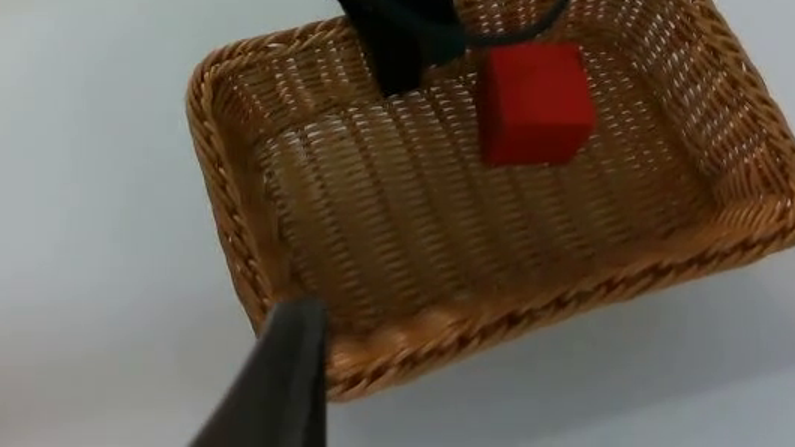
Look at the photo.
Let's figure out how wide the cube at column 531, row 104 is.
approximately 2.4 in
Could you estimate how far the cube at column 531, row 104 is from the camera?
approximately 18.6 in
